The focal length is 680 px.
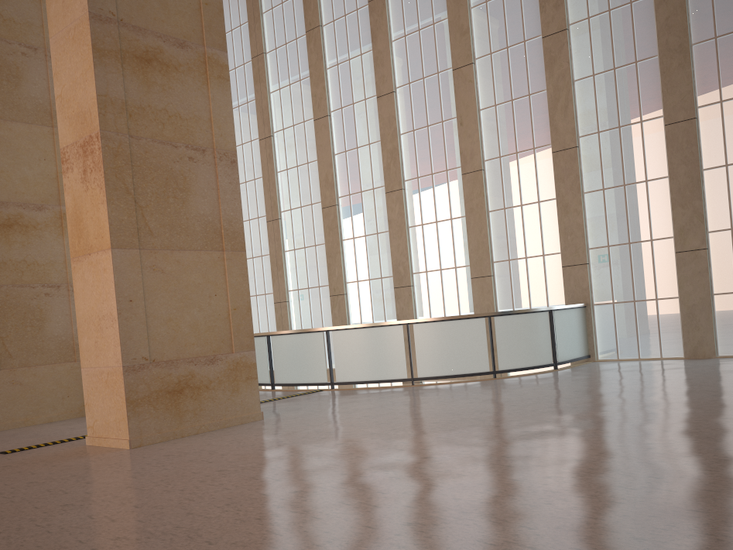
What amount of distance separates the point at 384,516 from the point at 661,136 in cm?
1641

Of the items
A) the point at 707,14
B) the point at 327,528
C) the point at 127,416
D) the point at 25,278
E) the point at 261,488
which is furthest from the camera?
the point at 707,14

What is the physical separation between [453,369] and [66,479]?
10.7 m

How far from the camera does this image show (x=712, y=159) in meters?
18.5

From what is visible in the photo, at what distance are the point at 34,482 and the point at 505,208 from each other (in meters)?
16.6

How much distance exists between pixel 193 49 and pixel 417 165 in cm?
1192

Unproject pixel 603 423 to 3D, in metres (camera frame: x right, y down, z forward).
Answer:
(3.57, 2.23, 10.17)

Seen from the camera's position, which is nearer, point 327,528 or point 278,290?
point 327,528

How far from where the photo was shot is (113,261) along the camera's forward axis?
12056 millimetres

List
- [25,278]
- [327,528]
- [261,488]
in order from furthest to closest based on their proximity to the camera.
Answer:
[25,278] → [261,488] → [327,528]

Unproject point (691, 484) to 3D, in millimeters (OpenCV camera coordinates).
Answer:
(3161, 2032, 6504)

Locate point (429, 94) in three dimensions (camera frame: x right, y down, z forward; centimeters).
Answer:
(221, -623, 2435)

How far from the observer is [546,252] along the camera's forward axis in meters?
21.5

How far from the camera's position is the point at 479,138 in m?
22.9

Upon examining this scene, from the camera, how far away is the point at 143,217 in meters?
12.7

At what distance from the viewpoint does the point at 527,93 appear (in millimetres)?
21958

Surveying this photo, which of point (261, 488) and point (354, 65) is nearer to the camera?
point (261, 488)

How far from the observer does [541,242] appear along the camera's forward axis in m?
21.6

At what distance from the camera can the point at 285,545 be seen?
5767mm

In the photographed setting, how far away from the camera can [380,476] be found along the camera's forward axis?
8.05 m

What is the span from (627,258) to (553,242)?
7.74ft

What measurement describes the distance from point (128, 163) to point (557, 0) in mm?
14584

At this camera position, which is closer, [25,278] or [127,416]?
[127,416]
